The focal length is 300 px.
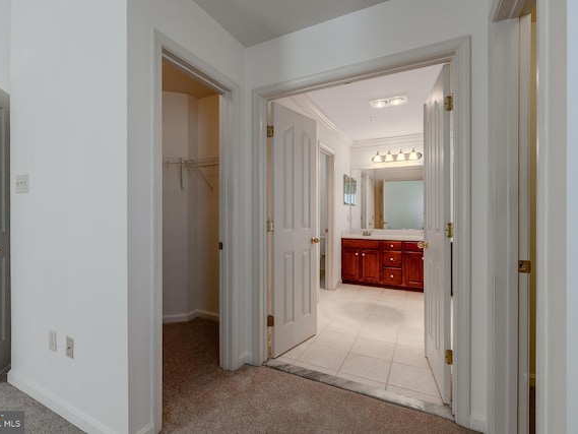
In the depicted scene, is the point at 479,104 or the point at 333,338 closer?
the point at 479,104

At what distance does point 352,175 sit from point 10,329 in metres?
4.92

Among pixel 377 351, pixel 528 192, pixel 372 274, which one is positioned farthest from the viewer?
pixel 372 274

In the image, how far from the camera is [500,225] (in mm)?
1476

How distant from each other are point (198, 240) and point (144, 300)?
1.96 m

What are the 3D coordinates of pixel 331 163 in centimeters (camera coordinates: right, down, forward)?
(66, -84, 465)

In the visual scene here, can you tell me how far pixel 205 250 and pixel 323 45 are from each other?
237cm

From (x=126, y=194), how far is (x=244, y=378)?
1503 millimetres

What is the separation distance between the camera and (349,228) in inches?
214

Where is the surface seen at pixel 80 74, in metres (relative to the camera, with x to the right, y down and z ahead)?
(-1.10, -0.75, 1.53)

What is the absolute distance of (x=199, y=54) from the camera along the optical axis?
1866 millimetres

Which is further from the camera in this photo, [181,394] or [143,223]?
[181,394]

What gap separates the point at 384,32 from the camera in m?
1.88

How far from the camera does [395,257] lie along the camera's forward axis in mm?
4692

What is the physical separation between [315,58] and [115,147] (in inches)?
57.8

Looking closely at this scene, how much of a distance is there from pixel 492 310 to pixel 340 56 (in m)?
1.76

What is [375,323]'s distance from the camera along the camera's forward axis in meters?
3.27

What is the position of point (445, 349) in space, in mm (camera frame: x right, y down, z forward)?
(963, 815, 1862)

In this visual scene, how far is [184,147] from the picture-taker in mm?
3323

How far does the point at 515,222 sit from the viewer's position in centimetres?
145

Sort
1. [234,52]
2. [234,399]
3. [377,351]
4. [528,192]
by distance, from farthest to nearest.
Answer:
[377,351], [234,52], [234,399], [528,192]

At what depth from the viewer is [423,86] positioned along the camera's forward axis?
316 cm

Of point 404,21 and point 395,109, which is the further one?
point 395,109
